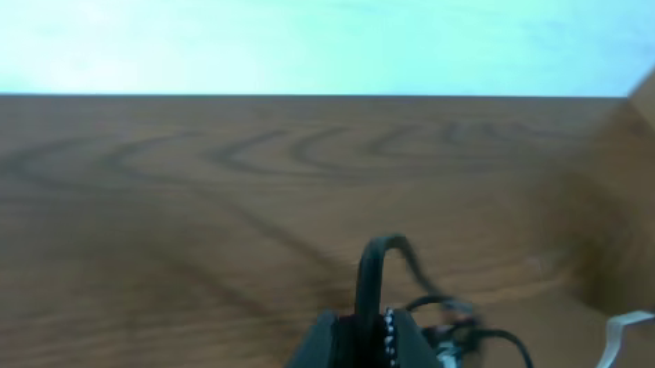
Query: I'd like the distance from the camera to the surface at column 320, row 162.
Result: Around 57 centimeters.
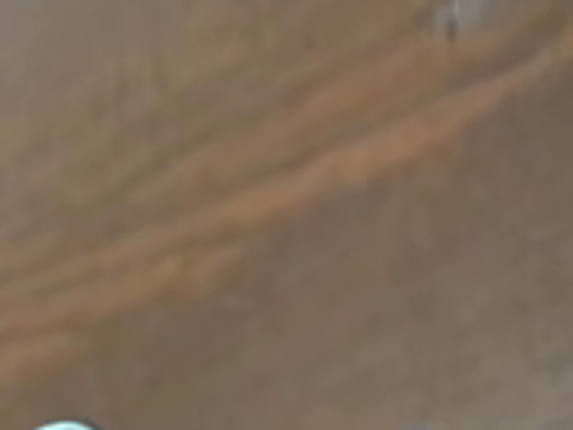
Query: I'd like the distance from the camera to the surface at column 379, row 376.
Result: Around 34 centimeters.
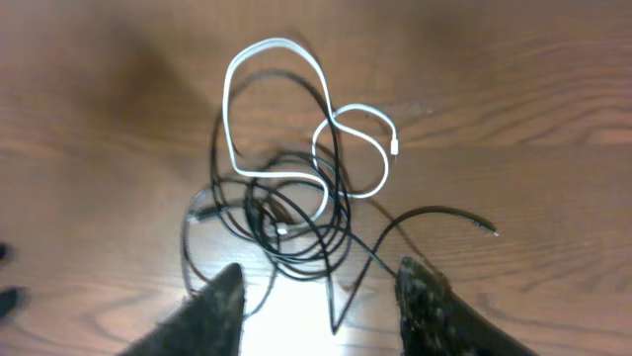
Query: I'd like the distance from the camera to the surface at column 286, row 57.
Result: Around 40 centimeters.
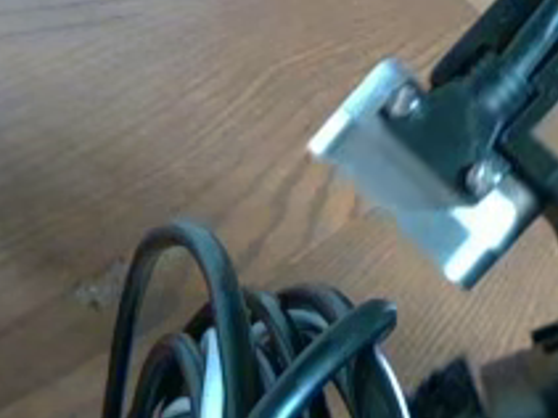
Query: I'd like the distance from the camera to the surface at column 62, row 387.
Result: Around 39 centimeters.
